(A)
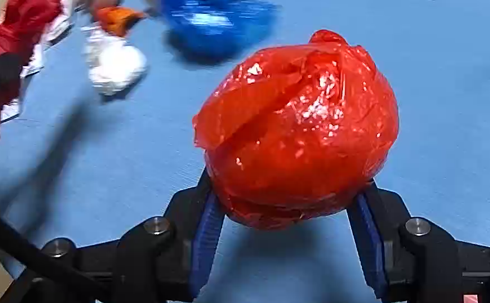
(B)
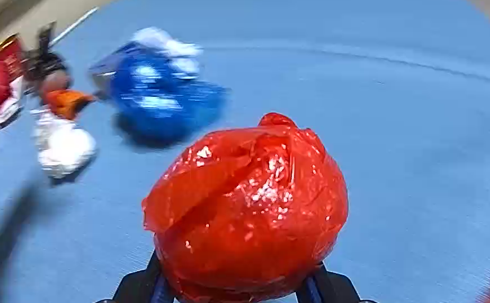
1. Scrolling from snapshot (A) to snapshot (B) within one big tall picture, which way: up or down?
up
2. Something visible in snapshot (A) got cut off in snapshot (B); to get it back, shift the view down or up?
down
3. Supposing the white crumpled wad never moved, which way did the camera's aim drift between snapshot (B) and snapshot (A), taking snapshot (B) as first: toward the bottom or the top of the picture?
the bottom
